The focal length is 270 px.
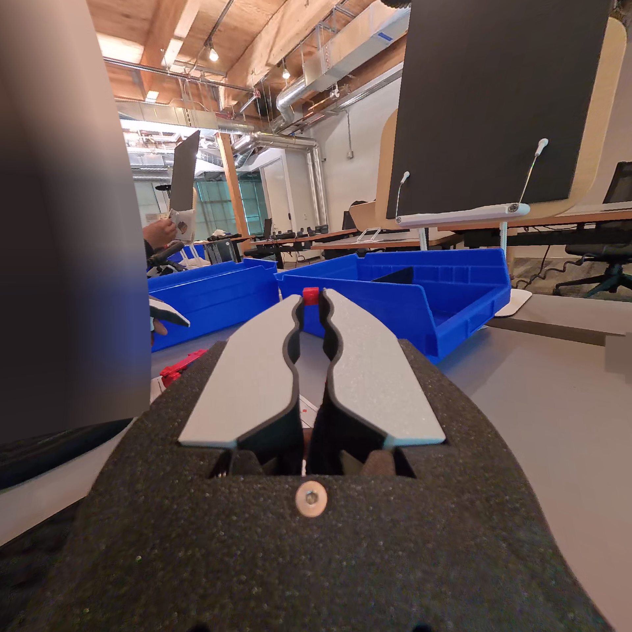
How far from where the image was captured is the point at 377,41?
9.538 ft

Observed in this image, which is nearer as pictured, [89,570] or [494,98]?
[89,570]

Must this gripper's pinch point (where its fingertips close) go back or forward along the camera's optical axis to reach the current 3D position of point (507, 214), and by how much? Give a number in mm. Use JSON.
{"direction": "forward", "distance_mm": 248}

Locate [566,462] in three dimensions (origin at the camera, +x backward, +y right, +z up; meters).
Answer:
(-0.182, 0.172, -0.101)

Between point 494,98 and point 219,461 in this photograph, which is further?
point 494,98

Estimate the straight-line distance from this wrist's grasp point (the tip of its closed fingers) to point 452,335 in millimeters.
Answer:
200

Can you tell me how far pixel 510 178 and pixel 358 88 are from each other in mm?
5390

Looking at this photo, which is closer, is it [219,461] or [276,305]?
[219,461]

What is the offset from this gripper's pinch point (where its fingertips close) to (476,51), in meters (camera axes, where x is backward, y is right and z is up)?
(-0.277, 0.256, 0.410)

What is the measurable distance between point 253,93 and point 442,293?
18.872ft

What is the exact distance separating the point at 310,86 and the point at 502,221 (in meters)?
4.45

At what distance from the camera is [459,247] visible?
3.34m

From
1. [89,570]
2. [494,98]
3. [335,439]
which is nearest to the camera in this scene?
[89,570]

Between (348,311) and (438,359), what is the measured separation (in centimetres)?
22.6

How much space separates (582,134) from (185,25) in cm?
425.3

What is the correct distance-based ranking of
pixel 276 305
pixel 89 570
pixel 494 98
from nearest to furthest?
1. pixel 89 570
2. pixel 276 305
3. pixel 494 98

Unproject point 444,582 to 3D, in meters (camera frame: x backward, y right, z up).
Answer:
(-0.040, 0.019, -0.040)

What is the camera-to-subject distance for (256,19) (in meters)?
3.44

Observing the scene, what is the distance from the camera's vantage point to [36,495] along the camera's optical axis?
0.21 m

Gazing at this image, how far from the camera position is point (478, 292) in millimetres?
397

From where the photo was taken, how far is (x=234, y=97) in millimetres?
4554

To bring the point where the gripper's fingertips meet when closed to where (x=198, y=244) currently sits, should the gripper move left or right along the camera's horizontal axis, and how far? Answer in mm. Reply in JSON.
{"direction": "left", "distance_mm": 755}

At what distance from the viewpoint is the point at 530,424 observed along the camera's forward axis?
21.7 cm

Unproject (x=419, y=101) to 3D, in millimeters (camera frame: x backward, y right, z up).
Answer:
(-494, 192, 399)

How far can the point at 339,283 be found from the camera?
333 mm

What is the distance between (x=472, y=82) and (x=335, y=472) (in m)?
0.59

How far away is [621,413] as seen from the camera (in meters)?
0.21
